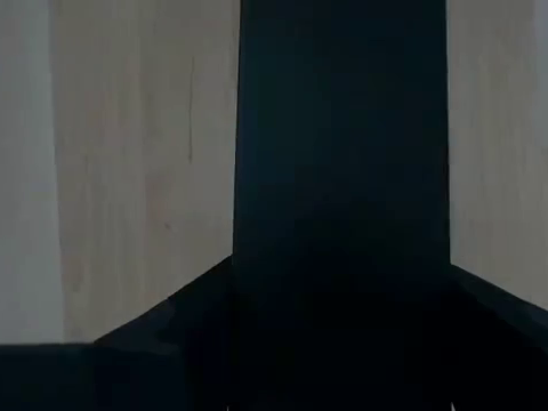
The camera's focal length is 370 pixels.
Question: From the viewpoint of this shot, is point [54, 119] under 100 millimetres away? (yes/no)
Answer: No

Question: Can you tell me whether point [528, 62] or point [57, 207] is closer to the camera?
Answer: Point [528, 62]

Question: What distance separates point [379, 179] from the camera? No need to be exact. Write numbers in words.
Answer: Eighty-two millimetres

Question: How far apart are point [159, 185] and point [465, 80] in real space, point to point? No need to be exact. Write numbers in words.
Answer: One hundred fifty millimetres

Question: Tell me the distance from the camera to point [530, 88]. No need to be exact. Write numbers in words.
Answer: One hundred fifty-nine millimetres

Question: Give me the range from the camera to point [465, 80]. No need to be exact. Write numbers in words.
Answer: One hundred sixty-three millimetres

